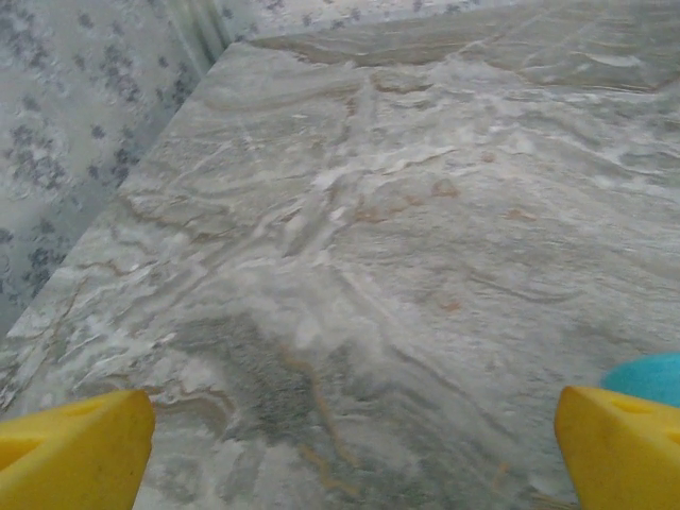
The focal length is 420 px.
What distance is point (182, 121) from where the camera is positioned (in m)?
0.346

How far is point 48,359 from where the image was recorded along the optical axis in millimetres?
217

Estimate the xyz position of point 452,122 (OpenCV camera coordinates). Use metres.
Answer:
(0.068, -0.085, 0.264)

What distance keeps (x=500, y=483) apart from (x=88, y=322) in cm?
21.6

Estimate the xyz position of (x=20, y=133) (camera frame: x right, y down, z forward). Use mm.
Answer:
(-228, -86, 289)

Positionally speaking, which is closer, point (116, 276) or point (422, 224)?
point (422, 224)

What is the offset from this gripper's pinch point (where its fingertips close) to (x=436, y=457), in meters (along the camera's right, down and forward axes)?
(0.031, 0.037, 0.055)

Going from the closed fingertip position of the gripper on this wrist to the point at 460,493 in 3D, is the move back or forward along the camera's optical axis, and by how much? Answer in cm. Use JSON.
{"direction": "forward", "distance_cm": 4.6}

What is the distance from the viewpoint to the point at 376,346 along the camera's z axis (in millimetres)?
179

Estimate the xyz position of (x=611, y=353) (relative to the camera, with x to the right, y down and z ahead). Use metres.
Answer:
(0.101, 0.037, 0.156)

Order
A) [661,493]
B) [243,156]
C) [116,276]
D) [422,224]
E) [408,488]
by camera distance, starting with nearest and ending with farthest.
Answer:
[661,493] < [408,488] < [422,224] < [116,276] < [243,156]

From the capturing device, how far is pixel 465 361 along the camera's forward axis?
0.167 meters

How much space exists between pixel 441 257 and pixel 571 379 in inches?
2.98

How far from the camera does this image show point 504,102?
0.266 meters

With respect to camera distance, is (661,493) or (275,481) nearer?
(661,493)

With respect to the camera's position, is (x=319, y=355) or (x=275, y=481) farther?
(x=319, y=355)

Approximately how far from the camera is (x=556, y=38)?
0.984 ft

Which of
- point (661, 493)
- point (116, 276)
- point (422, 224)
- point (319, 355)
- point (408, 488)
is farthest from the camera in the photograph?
point (116, 276)

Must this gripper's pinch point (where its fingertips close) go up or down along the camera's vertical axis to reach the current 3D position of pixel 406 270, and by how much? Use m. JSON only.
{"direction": "up", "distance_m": 0.028}

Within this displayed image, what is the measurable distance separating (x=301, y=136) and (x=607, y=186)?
0.190 meters

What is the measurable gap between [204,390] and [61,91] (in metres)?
0.275

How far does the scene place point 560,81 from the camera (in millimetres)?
267

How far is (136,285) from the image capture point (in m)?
0.237

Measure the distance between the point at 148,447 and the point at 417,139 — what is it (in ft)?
0.734

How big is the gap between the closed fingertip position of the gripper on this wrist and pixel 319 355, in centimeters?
9.2

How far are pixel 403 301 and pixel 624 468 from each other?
0.124 meters

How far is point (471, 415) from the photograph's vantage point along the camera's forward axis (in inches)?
6.05
